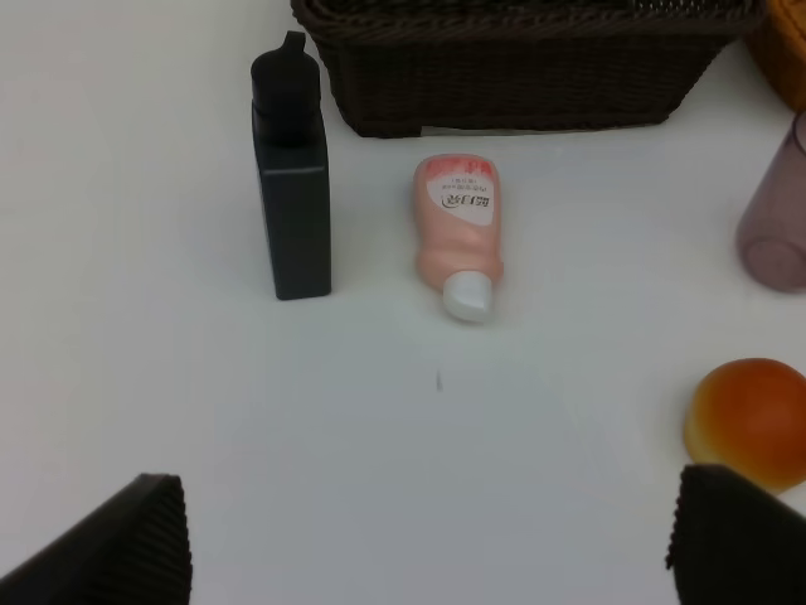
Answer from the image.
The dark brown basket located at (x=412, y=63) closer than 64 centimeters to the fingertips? yes
